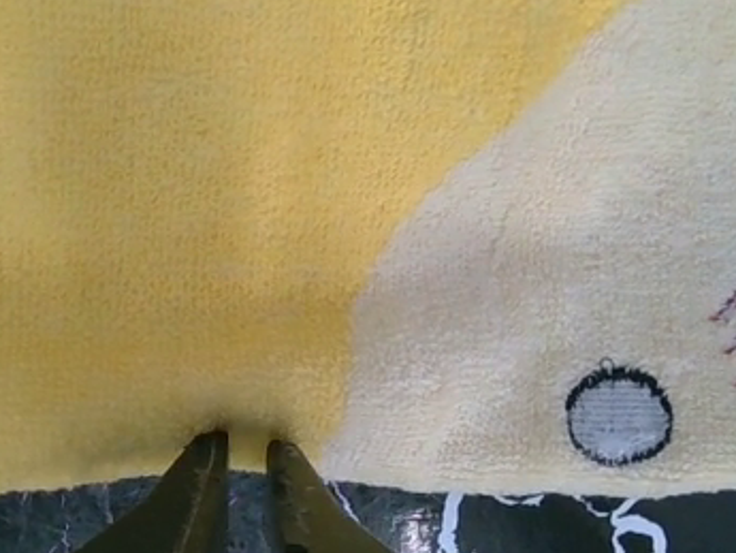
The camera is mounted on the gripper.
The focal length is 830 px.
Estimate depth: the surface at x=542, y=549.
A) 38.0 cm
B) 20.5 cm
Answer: B
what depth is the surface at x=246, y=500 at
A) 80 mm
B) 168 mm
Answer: B
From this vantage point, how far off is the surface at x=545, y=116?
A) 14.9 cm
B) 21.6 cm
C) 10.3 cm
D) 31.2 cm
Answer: A
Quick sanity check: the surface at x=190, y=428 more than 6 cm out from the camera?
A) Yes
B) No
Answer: A
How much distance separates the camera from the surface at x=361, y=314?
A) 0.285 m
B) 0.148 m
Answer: B
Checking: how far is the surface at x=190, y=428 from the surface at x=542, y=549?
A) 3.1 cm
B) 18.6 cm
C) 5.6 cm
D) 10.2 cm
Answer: D
